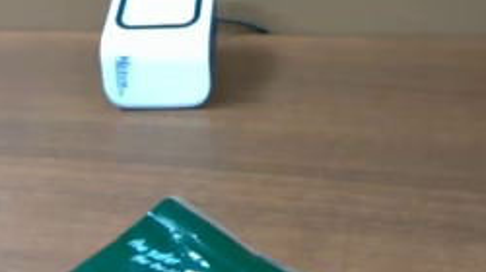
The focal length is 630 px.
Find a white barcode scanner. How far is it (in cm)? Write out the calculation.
Position in the image: (156, 49)
Edges: (104, 35), (212, 35)
Size in pixels = 212 − 104 = 108 px
Actual size ≈ 9.0 cm
Depth = focal length × actual size / size in pixels = 630 × 9.0 / 108 = 52.5 cm
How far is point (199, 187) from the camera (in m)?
0.42
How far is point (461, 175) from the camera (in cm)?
41.6
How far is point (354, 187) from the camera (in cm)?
41.3
